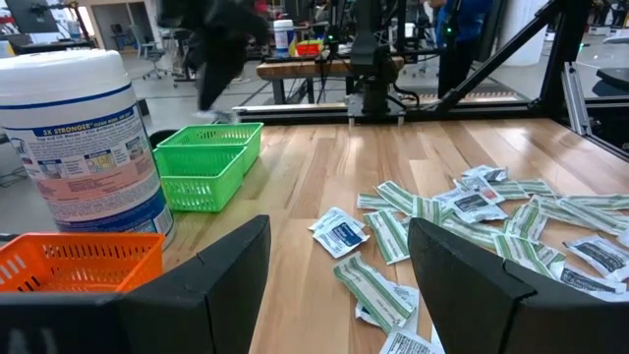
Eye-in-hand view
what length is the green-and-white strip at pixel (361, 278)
87 mm
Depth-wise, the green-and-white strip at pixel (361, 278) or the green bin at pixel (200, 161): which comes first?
the green-and-white strip
